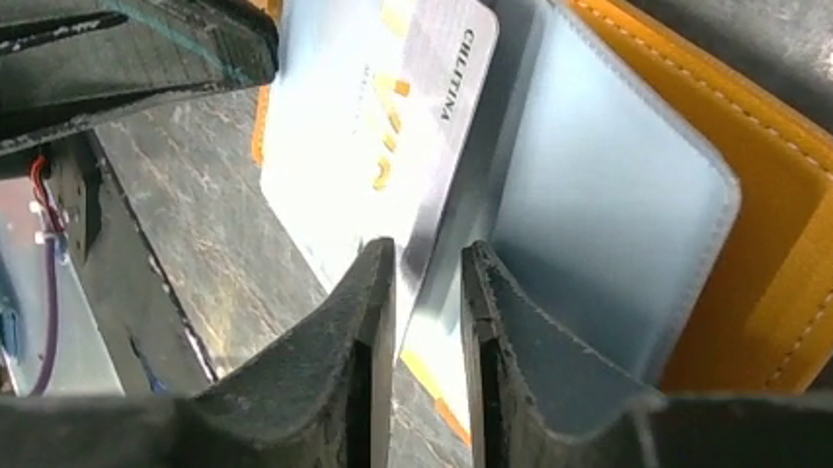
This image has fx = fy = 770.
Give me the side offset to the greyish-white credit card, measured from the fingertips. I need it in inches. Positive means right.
-0.4
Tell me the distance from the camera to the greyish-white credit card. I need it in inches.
6.1
